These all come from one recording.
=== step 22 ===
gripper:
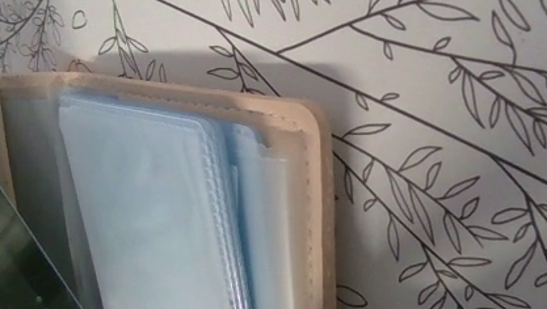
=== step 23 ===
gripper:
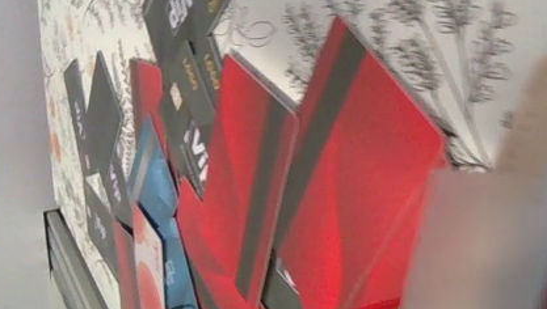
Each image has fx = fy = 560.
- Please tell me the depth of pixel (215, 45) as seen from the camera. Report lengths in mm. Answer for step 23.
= 226
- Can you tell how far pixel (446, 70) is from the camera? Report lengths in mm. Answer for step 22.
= 76
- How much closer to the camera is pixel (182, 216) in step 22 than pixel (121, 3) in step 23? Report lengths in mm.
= 210
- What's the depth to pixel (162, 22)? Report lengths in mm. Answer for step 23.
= 270
